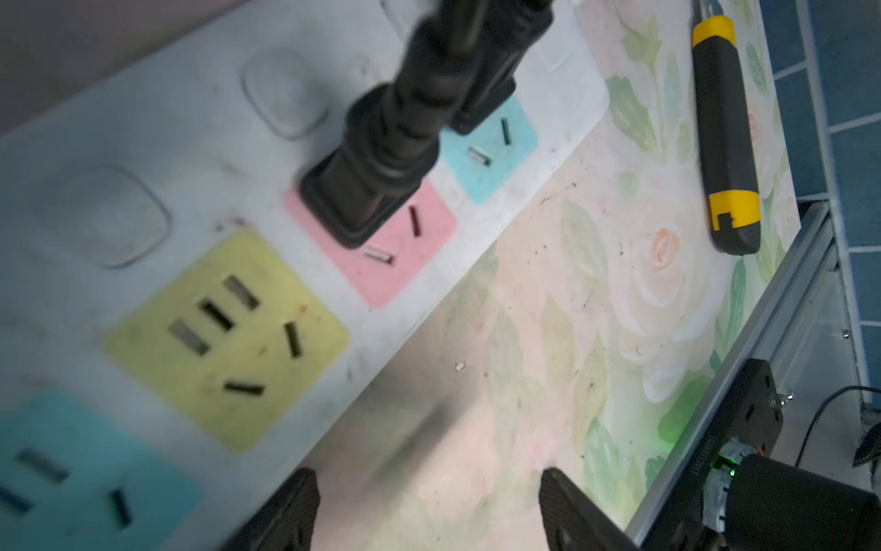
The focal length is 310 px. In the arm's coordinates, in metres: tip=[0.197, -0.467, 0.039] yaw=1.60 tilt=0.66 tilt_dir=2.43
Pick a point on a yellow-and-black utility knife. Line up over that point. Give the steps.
Yellow-and-black utility knife: pixel (724, 133)
Where the gripper would land: (405, 442)
Offset right in the picture ≈ 0.207 m
Offset up in the picture ≈ 0.145 m
Picture right, in the arm's axes = (cos(yaw), sin(yaw)) = (cos(1.60), sin(1.60)) = (-0.029, 1.000)
Picture up, in the arm's axes = (-sin(yaw), cos(yaw)) = (-1.000, -0.029)
Move = offset right × picture right + offset up × picture up = 0.207 × (-0.029, 1.000) + 0.145 × (-1.000, -0.029) = (-0.151, 0.203) m
Target = tip + move = (0.197, -0.467) + (-0.151, 0.203) = (0.046, -0.264) m
Distance to move = √((-0.151)² + 0.203²) = 0.253 m
Lined up to begin with (within 0.02 m)? 0.253 ≥ 0.02, so no
